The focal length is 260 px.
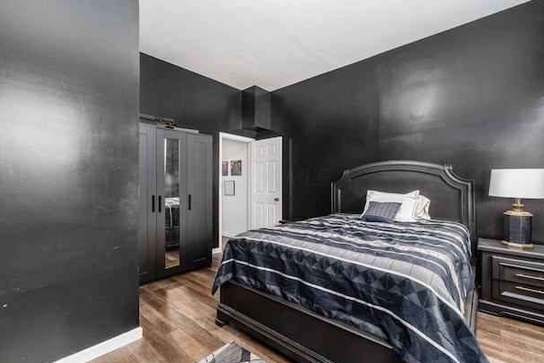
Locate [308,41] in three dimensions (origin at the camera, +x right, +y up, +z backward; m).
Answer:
(0.47, 1.80, -3.29)

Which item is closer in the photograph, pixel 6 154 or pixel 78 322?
pixel 6 154

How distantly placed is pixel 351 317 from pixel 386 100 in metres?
3.01

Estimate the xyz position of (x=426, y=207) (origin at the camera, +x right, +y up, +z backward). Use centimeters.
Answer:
(180, -30, -301)

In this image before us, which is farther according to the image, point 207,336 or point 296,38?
point 296,38

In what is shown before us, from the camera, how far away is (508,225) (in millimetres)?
2495

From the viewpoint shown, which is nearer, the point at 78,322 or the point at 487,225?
the point at 78,322

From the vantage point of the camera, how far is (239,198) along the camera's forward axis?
18.2ft

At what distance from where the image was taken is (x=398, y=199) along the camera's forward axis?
2956 millimetres

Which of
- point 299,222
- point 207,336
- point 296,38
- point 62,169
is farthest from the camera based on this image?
point 296,38

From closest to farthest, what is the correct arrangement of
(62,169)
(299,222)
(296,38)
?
(62,169) < (299,222) < (296,38)

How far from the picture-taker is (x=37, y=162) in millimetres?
1595

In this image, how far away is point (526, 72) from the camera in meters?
2.61

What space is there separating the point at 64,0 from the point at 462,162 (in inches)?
155

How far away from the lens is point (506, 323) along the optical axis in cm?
227

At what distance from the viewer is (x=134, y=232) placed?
204 cm

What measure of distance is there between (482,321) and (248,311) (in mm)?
2108

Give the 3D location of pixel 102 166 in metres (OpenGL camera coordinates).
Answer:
(-1.23, 0.11, -1.86)

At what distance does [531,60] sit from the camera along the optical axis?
259 cm

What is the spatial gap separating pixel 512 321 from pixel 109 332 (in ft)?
11.1

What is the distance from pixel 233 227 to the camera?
5.68 metres

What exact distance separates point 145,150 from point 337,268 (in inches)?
102

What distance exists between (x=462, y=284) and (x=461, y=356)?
0.73 m
